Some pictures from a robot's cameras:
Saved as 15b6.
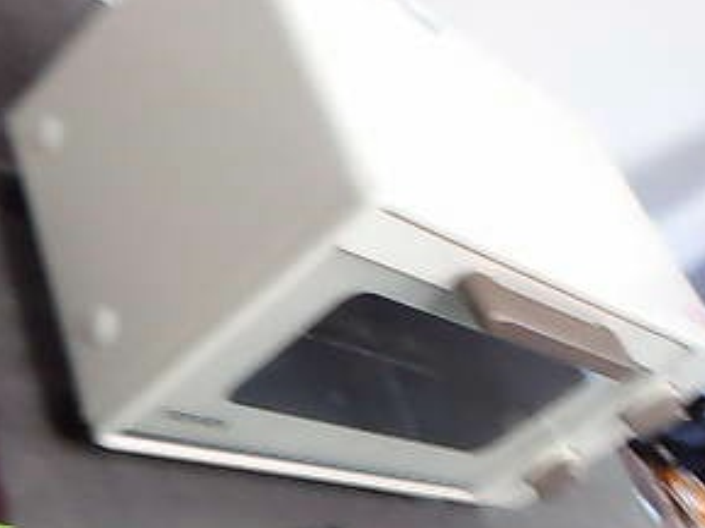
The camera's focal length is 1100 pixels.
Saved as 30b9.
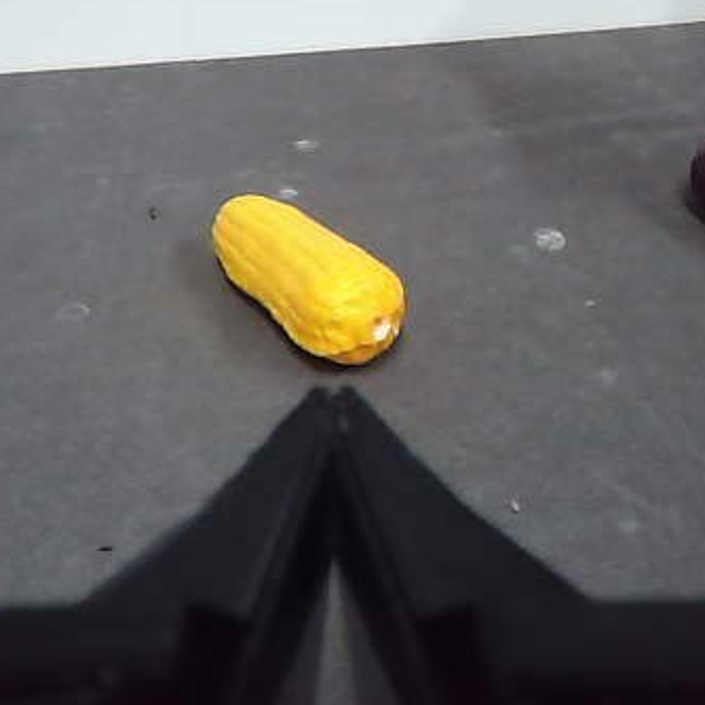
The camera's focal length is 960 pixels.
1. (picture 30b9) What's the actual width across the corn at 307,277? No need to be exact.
That'd be about 4 centimetres.
